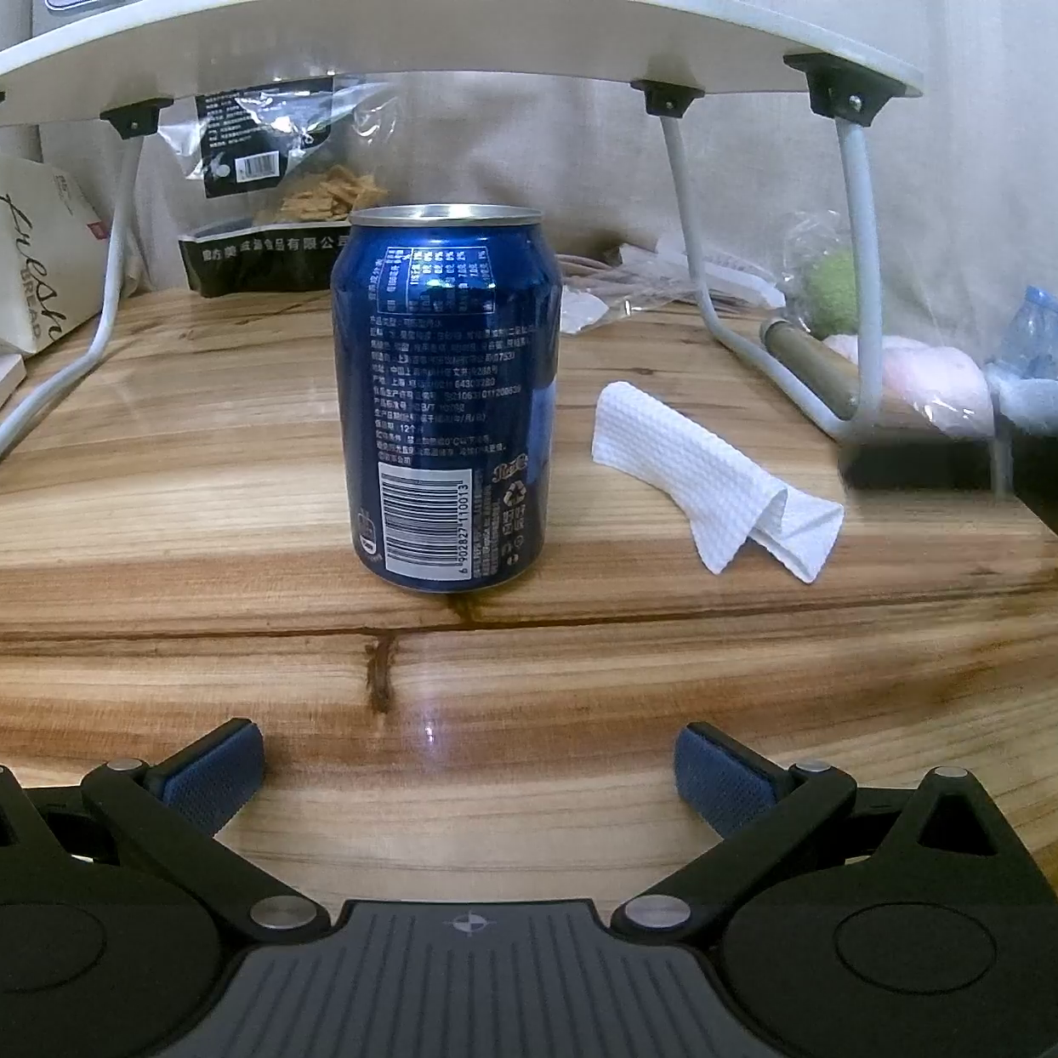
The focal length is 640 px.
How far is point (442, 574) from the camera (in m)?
0.182
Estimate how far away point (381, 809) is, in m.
0.138
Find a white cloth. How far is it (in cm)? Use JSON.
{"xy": [731, 501], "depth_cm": 21.0}
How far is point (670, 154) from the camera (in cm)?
36.8
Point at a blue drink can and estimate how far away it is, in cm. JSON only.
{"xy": [443, 293], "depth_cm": 13.9}
